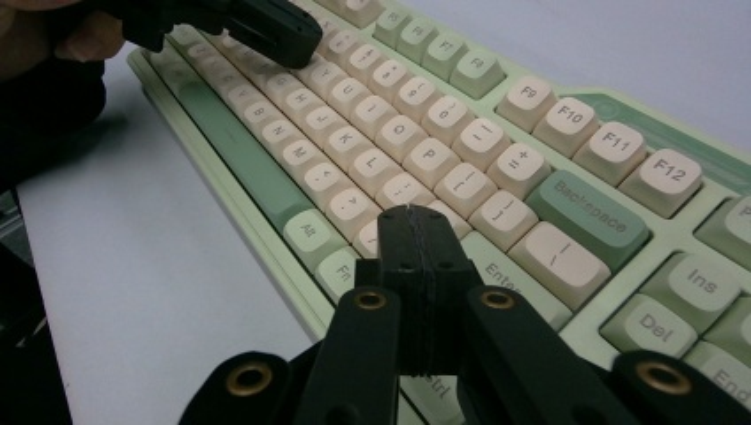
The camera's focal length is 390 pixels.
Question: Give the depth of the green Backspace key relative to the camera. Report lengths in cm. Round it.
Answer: 13 cm

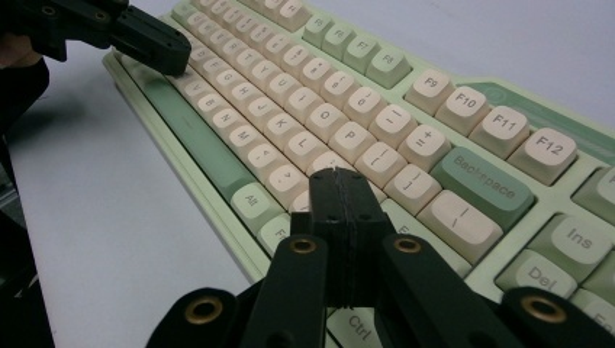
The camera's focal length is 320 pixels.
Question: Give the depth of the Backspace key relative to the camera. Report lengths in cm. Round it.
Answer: 12 cm

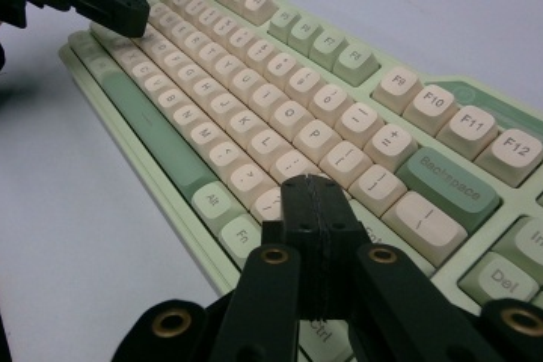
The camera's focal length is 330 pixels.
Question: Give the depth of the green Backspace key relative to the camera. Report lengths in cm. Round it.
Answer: 13 cm

